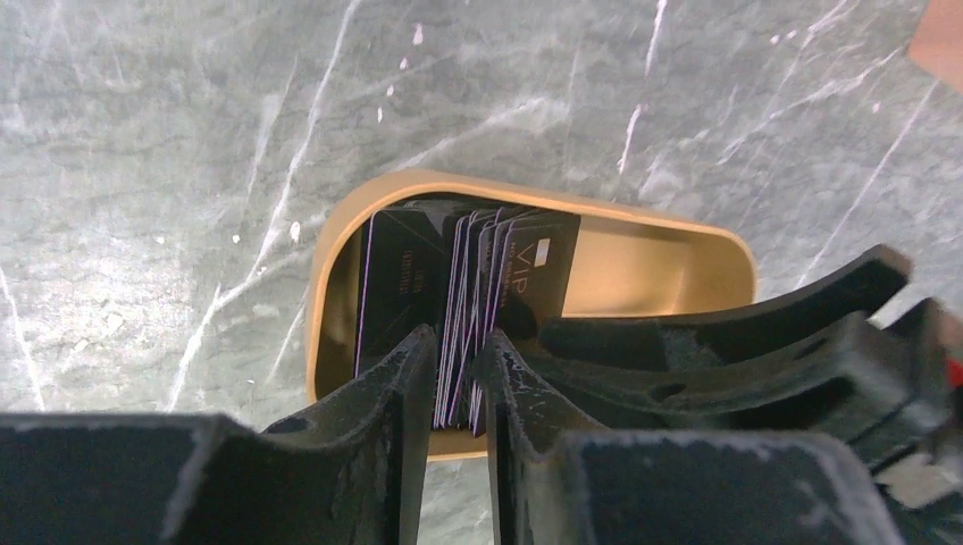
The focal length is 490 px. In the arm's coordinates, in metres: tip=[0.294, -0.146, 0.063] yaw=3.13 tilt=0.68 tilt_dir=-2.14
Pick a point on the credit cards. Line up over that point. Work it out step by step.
Credit cards: at (466, 285)
Spot straight below the gripper: (431, 299)
Offset right in the image ≈ 0.013 m
Offset up in the image ≈ 0.004 m
Image right, in the arm's axes = (cos(yaw), sin(yaw)) = (cos(3.13), sin(3.13)) = (-1.000, 0.012)
Image up, in the arm's axes = (-sin(yaw), cos(yaw)) = (-0.012, -1.000)
Move = offset right · image right + offset up · image up = 0.013 · (-1.000, 0.012) + 0.004 · (-0.012, -1.000) = (-0.013, -0.004) m
New position = tip + move = (0.294, -0.146) + (-0.013, -0.004) = (0.281, -0.150) m
Distance to move = √((-0.013)² + (-0.004)²) = 0.014 m
Lined up to begin with (within 0.02 m)? 0.014 < 0.02, so yes
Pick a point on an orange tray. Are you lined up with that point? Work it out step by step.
Orange tray: at (681, 267)
Spot straight below the gripper: (431, 299)
Offset right in the image ≈ 0.139 m
Offset up in the image ≈ -0.010 m (measured in the arm's xy plane; from this camera angle, the point appears above the landing spot)
Image right, in the arm's axes = (cos(yaw), sin(yaw)) = (cos(3.13), sin(3.13)) = (-1.000, 0.012)
Image up, in the arm's axes = (-sin(yaw), cos(yaw)) = (-0.012, -1.000)
Move = offset right · image right + offset up · image up = 0.139 · (-1.000, 0.012) + (-0.010) · (-0.012, -1.000) = (-0.139, 0.012) m
New position = tip + move = (0.294, -0.146) + (-0.139, 0.012) = (0.155, -0.134) m
Distance to move = √((-0.139)² + 0.012²) = 0.140 m
Lined up (within 0.02 m)? 0.140 ≥ 0.02, so no
